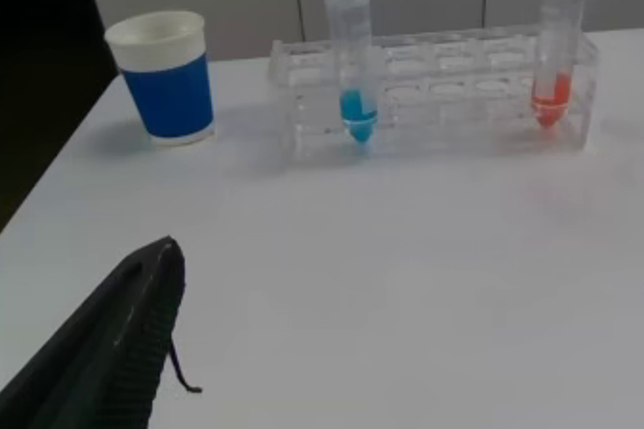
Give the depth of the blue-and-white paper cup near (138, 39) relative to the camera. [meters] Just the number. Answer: 0.504
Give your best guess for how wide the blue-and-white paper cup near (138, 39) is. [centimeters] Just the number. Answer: 6.5
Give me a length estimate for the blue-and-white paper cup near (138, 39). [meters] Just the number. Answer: 0.108
